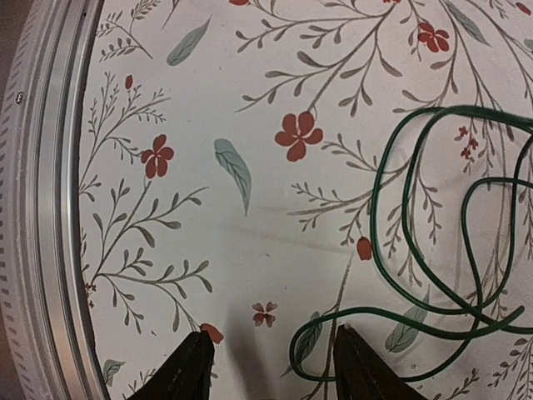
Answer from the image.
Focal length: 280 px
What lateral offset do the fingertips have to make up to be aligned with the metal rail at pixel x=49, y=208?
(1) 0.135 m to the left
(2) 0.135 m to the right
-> 1
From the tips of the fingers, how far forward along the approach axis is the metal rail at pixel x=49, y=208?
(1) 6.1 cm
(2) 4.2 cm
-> 1
